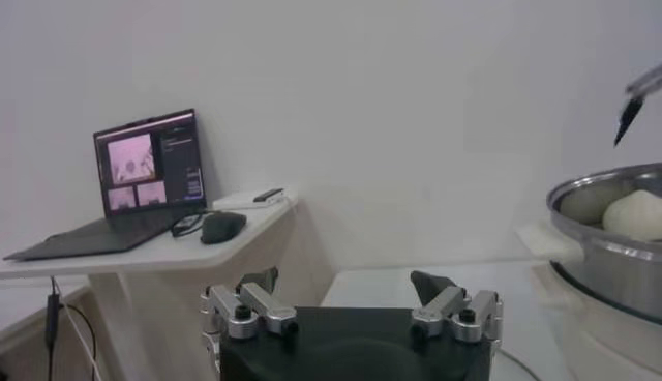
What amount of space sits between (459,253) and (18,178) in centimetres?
136.1

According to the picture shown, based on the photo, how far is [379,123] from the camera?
2.412ft

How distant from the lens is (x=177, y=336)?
1059mm

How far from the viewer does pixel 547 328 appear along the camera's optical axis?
50.6 centimetres

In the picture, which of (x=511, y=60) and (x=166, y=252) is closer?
(x=166, y=252)

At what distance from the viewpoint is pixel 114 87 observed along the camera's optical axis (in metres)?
0.912

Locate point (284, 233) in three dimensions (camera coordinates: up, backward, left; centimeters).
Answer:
(-10.5, -86.1, 12.0)

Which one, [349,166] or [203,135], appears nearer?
[349,166]

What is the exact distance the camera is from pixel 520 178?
0.680m

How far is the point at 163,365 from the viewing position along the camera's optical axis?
43.80 inches

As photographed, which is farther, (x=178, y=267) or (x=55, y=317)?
(x=55, y=317)

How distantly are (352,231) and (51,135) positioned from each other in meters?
0.954

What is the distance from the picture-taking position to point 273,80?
780mm

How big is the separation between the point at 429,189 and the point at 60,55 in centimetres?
105.9

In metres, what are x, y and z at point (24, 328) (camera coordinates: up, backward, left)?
(-0.402, -0.993, 0.907)

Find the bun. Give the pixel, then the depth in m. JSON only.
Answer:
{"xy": [638, 214], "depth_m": 0.413}

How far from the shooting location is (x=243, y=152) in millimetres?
843

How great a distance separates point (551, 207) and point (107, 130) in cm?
105.0
